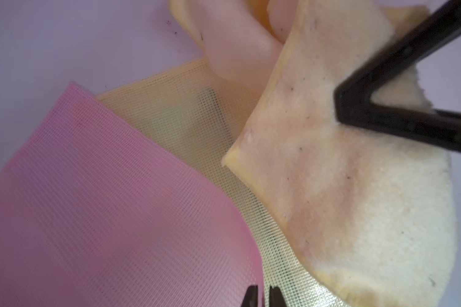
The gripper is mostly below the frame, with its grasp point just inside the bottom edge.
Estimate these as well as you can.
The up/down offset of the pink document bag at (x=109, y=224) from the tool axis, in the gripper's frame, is 0.048 meters down.
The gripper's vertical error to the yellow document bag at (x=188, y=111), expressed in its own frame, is 0.050 meters up.
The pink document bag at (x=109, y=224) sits 0.204 meters from the gripper's fingertips.
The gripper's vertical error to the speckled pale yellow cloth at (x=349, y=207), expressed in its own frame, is 0.030 meters up.
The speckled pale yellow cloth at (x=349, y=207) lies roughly 0.059 meters from the fingertips.
